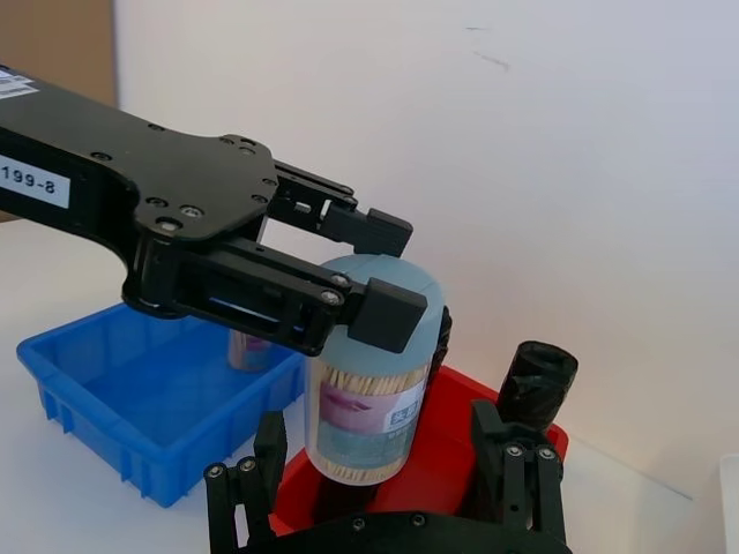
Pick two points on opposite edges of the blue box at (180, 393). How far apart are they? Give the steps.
Physical span ≈ 17.7 cm
Opposite edges: (108, 309), (231, 452)
Span in pixels = √((231 − 108)² + (452 − 309)²) = 189 px
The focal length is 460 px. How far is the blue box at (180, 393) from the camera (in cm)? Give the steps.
Depth = focal length × physical span ÷ span in pixels = 460 × 17.7 ÷ 189 = 43.1 cm
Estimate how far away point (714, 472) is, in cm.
37.1
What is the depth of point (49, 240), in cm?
63.3
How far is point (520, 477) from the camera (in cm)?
11.3
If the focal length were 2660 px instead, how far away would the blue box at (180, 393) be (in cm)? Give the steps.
Depth = focal length × physical span ÷ span in pixels = 2660 × 17.7 ÷ 189 = 249.1 cm
